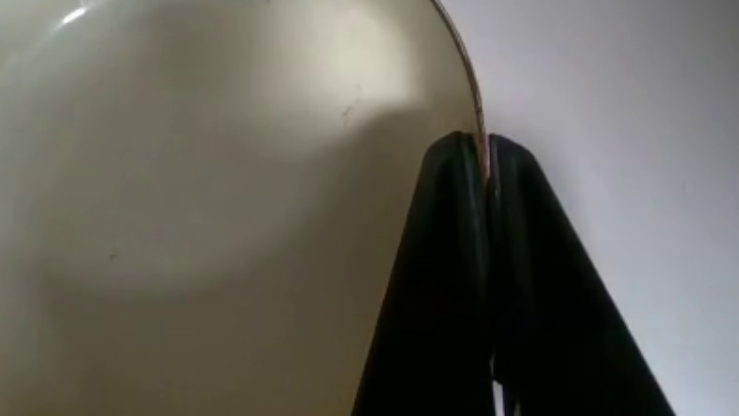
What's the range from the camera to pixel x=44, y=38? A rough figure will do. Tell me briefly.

Approximately 17 cm.

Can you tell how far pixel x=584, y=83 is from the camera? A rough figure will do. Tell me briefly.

About 14 cm from the camera.

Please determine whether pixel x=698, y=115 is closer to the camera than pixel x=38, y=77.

Yes

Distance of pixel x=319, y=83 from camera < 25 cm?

Yes

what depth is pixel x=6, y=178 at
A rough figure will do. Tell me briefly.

Around 17 cm.

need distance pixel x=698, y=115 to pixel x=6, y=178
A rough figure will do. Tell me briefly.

It comes to 18 cm.

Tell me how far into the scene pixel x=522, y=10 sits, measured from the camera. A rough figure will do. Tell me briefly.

15 cm, roughly.

